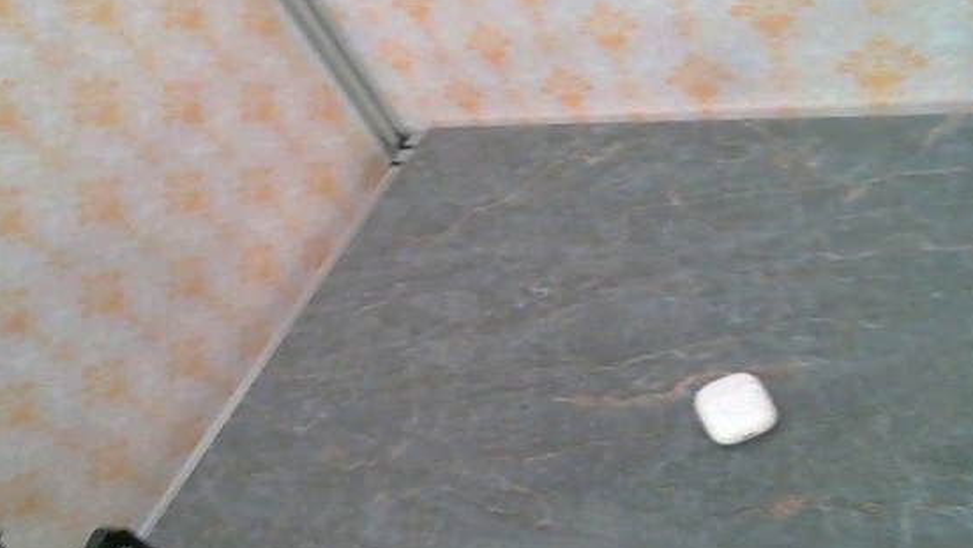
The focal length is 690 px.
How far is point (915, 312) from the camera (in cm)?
44.8
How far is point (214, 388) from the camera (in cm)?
83.8
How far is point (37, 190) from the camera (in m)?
0.658
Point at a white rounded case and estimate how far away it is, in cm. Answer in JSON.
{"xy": [735, 409], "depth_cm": 45.4}
